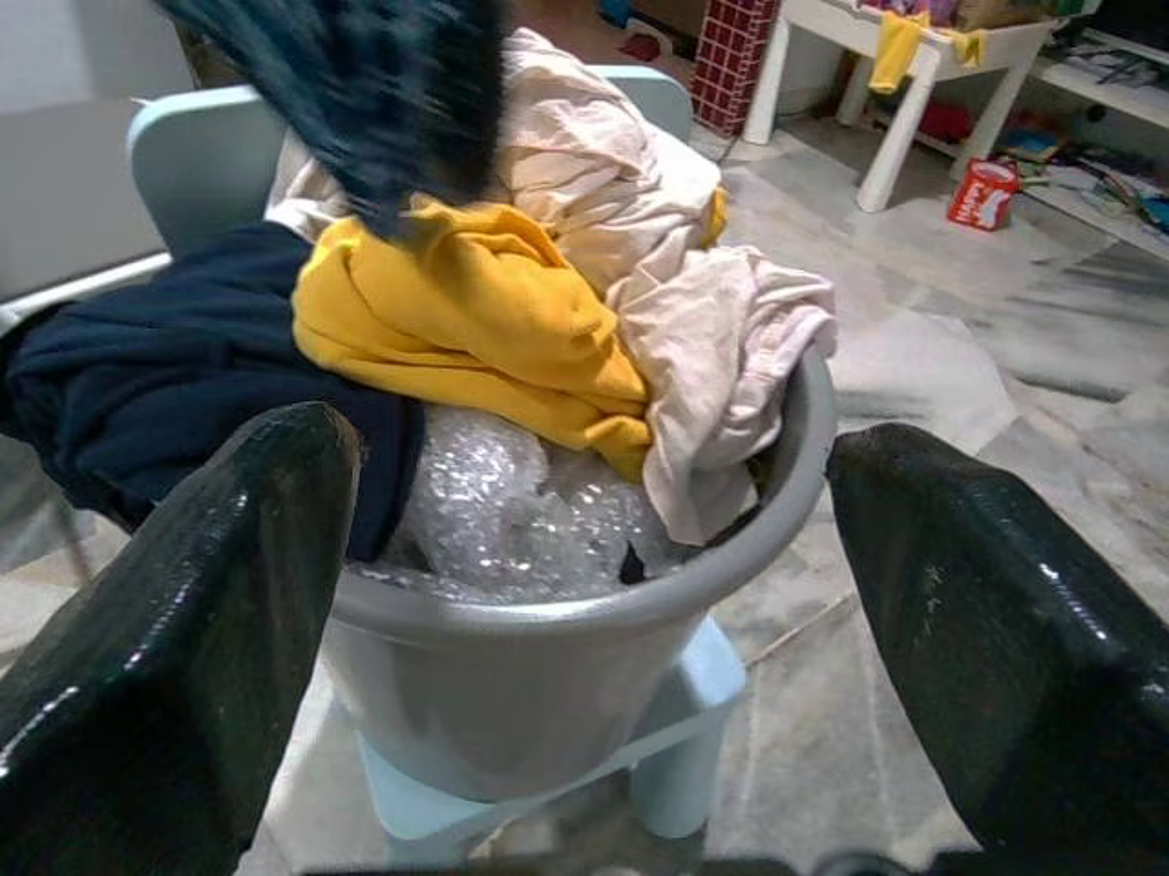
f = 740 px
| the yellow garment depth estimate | 29.4 cm |
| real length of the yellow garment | 15.5 cm |
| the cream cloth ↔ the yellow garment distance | 12.8 cm |
